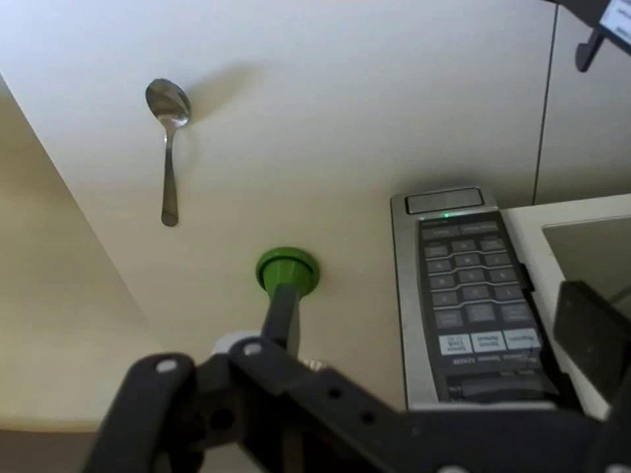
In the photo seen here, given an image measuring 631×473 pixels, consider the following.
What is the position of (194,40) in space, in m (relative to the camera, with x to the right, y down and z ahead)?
(-0.096, -0.157, 0.390)

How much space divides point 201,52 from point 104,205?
204 millimetres

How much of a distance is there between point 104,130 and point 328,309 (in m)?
0.304

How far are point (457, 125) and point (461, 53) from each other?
0.062 metres

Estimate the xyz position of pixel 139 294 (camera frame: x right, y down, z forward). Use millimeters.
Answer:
(-209, 69, 586)

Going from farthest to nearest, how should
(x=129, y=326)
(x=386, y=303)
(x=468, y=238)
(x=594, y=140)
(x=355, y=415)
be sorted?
(x=129, y=326) > (x=386, y=303) > (x=594, y=140) > (x=468, y=238) > (x=355, y=415)

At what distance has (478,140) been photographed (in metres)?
0.419

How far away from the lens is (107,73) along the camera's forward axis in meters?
0.416

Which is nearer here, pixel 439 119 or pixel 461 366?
pixel 461 366

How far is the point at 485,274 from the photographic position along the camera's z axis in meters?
0.335

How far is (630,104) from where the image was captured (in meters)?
0.386

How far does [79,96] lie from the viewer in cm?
43.3

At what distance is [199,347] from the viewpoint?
641mm

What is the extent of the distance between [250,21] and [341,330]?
369 millimetres

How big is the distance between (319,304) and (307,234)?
0.105 metres

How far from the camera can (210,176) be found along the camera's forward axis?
0.471 meters

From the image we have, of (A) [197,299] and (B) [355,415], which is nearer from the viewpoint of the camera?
(B) [355,415]

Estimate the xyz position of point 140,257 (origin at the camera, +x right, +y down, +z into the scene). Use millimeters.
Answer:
(-194, 24, 548)

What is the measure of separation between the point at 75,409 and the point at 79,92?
427mm

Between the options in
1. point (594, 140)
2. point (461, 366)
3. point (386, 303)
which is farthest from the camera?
point (386, 303)

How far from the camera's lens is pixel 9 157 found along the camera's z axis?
0.805 m

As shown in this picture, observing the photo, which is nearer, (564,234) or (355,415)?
(355,415)

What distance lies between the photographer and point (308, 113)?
0.420 m
